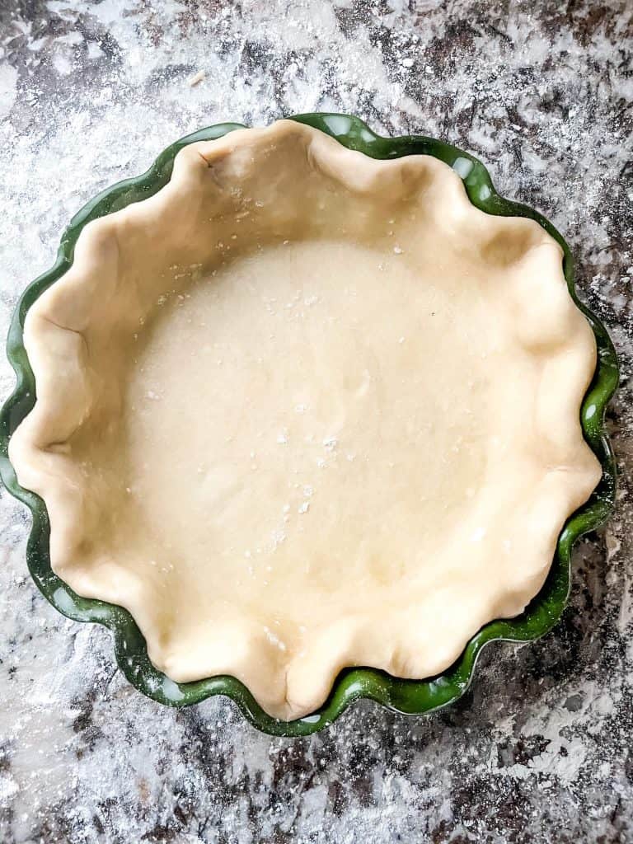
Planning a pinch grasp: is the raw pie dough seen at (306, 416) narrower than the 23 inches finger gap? Yes.
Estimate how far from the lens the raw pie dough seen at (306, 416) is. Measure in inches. Approximately 20.3 inches.
